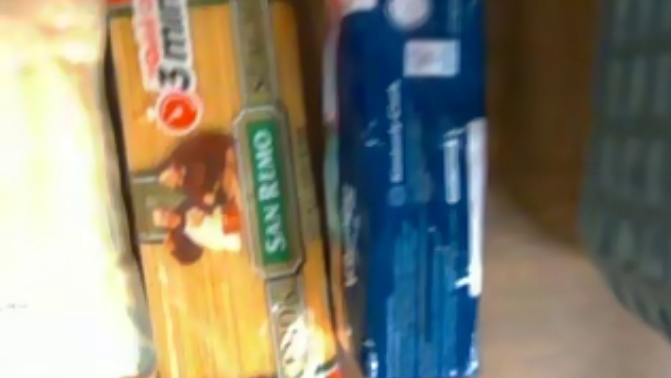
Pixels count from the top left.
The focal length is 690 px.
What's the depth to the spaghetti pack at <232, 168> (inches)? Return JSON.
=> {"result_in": 12.4}
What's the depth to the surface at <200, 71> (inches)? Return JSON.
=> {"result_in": 12.1}
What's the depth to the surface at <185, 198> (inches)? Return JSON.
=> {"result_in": 12.4}
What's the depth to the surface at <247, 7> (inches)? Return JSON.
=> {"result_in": 12.1}
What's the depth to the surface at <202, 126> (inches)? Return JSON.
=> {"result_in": 12.2}
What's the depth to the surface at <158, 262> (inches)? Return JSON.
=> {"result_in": 12.5}
